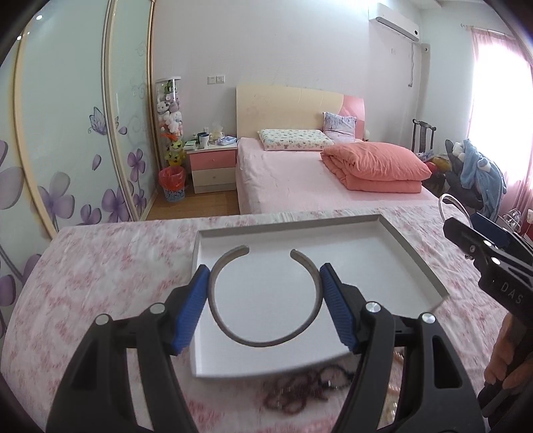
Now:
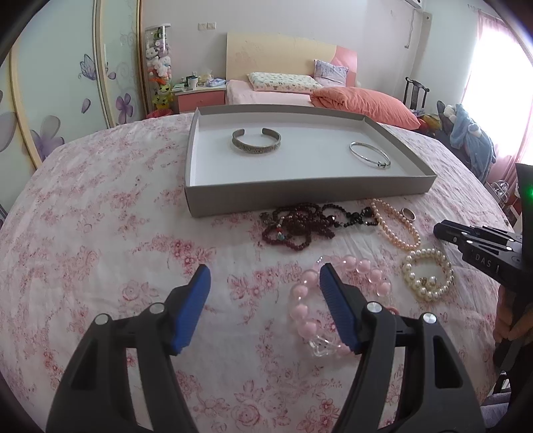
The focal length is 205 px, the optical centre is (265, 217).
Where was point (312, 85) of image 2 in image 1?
[322, 141]
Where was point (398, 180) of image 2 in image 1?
hidden
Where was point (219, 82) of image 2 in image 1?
[230, 140]
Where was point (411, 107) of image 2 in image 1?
[420, 149]
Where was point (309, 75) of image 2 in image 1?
[318, 129]
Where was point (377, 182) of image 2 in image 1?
hidden
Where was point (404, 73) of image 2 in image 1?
[410, 114]
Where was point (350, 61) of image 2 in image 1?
[358, 109]
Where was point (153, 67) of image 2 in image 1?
[165, 122]
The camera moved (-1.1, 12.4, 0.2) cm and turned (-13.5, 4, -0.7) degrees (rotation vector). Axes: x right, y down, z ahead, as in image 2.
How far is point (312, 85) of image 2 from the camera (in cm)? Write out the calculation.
Same point in image 1: (322, 141)
Lens distortion: too large to triangulate
Depth by eye ≈ 155.7 cm
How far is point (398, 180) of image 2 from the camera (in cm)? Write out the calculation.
Same point in image 1: hidden, so can't triangulate
Depth by eye ≈ 19.8 cm
